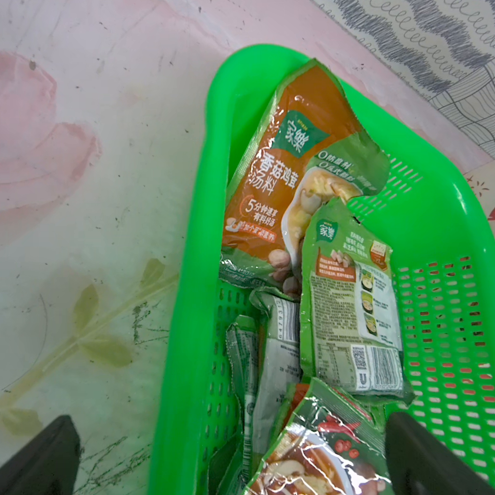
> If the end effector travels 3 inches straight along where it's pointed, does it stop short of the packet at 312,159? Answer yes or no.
yes
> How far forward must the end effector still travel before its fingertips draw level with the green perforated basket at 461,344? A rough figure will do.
about 0.13 metres
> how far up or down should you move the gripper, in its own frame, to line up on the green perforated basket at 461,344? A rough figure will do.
down 0.09 metres
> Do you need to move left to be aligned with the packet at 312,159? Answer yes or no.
no
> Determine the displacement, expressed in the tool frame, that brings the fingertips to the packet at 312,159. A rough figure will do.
right 0.06 metres, up 0.04 metres, forward 0.18 metres
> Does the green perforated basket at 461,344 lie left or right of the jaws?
right
